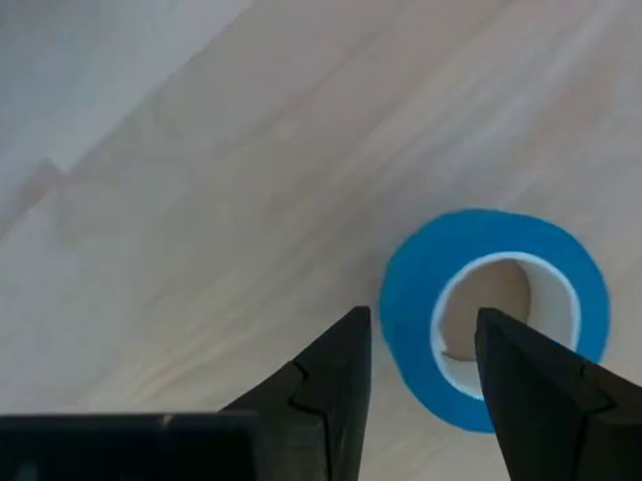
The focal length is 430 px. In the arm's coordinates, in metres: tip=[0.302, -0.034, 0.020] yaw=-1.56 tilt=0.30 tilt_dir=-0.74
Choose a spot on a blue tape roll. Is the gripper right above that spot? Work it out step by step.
Blue tape roll: at (464, 235)
Spot straight below the gripper: (414, 314)
Offset right in the picture ≈ 0.014 m
Offset up in the picture ≈ 0.021 m
Picture right, in the arm's axes = (cos(yaw), sin(yaw)) = (cos(-1.56), sin(-1.56)) = (0.011, -1.000)
Picture up, in the arm's axes = (-sin(yaw), cos(yaw)) = (1.000, 0.011)
Move = offset right · picture right + offset up · picture up = 0.014 · (0.011, -1.000) + 0.021 · (1.000, 0.011) = (0.021, -0.014) m
Goal = tip + move = (0.302, -0.034) + (0.021, -0.014) = (0.323, -0.048) m
Length of the move = √(0.021² + (-0.014)²) = 0.025 m
Lined up (within 0.02 m)? 0.025 ≥ 0.02, so no
